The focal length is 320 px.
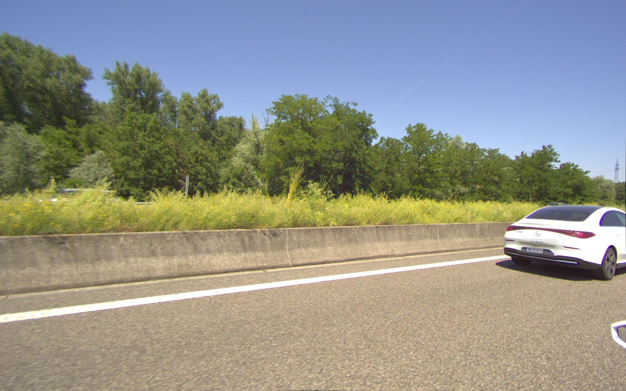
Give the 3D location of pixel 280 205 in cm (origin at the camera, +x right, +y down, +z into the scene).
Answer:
(-83, 18, 776)

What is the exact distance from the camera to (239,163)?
3680 centimetres

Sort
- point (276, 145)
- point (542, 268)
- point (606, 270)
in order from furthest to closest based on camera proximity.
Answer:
1. point (276, 145)
2. point (606, 270)
3. point (542, 268)

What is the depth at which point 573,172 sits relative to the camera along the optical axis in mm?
69128

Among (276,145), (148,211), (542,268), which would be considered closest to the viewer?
(542,268)

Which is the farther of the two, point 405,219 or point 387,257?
point 405,219

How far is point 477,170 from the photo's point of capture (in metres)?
52.7

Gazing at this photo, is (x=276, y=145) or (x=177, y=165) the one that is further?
(x=177, y=165)

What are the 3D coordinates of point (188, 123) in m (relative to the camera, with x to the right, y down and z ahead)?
(-25.16, -14.27, 63.77)

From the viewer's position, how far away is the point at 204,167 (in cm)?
5080

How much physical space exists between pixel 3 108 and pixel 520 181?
10682 centimetres

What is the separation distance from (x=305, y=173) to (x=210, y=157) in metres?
22.5

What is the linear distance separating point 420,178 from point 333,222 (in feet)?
131

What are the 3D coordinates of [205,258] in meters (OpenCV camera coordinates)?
(-2.15, 1.14, 6.30)

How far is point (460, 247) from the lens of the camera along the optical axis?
5753mm

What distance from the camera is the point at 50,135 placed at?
51.1 metres

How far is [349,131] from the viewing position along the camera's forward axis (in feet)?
113

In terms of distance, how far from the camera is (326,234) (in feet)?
25.5

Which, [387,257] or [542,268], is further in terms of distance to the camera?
[387,257]

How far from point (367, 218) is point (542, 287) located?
13.8 feet

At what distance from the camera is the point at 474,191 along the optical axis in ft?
173

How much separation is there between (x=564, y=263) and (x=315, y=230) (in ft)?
15.9

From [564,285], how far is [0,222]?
955cm
